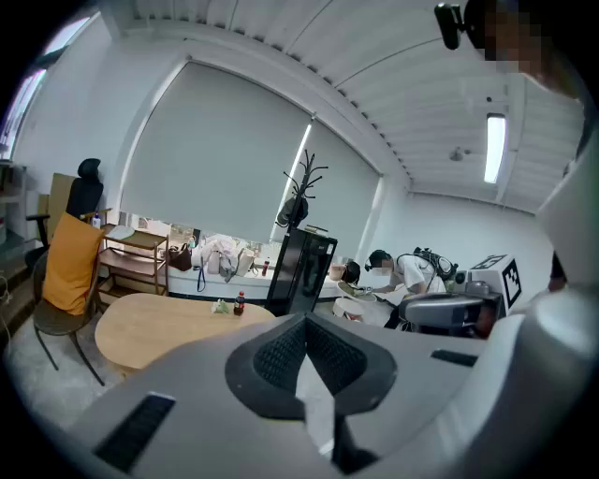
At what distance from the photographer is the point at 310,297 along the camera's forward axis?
1.450m

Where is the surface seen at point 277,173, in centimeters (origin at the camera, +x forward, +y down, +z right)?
(154.9, -78.1, -28.9)

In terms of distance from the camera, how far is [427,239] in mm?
2390

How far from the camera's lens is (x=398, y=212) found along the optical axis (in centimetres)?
272.8

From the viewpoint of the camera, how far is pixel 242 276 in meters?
1.432

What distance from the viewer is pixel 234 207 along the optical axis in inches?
55.65

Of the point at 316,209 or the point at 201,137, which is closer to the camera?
the point at 201,137

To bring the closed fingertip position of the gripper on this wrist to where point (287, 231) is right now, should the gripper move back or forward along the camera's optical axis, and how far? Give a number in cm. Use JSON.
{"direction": "forward", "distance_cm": 114.4}

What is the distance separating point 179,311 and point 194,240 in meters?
0.876

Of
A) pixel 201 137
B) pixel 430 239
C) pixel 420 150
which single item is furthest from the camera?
pixel 430 239

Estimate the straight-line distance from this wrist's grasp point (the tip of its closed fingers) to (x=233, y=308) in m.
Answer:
0.933

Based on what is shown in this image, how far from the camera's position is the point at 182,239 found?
1.321 metres

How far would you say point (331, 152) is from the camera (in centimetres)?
180.5

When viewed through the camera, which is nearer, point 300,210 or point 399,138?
point 300,210

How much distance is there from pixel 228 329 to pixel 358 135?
267.5 cm

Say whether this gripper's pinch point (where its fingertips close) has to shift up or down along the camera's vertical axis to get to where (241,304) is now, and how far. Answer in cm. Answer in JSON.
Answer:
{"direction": "down", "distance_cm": 33.5}

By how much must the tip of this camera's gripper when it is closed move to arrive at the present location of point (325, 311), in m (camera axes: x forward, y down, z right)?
(1.858, 1.014, 0.336)

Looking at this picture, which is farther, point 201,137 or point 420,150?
point 420,150

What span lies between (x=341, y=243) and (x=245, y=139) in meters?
2.004

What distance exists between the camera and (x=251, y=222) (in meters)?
1.545

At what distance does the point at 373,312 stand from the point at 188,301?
2718 mm

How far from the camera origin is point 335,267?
228.6cm

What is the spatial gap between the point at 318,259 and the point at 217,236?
45.30 inches

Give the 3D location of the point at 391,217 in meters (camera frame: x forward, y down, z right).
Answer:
(2.613, -0.466, 1.846)

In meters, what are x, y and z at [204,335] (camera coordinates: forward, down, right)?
(0.533, 0.471, -0.481)

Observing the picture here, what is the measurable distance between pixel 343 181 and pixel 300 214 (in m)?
1.221

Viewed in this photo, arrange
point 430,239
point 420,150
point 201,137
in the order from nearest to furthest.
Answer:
point 201,137
point 420,150
point 430,239
